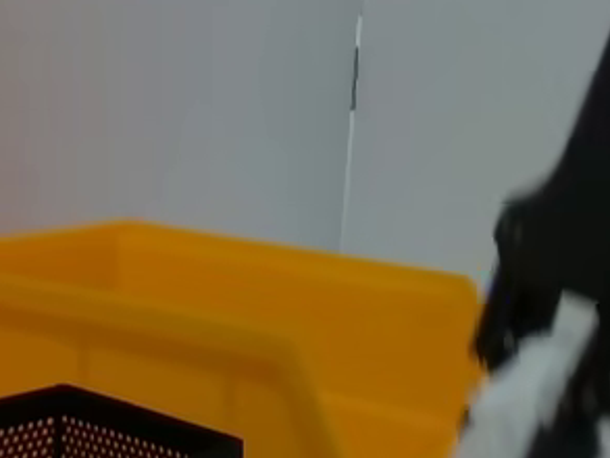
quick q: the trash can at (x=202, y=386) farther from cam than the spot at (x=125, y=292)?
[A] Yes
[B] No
B
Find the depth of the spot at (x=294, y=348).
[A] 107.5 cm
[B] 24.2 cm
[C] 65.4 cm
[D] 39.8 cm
D
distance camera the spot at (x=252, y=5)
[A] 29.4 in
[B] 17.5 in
A
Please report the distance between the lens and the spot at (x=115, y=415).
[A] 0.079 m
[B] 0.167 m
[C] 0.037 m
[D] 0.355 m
D
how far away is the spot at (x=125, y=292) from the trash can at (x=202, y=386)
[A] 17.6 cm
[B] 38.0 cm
A
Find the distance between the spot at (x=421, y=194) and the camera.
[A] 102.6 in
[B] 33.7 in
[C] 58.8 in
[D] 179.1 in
B
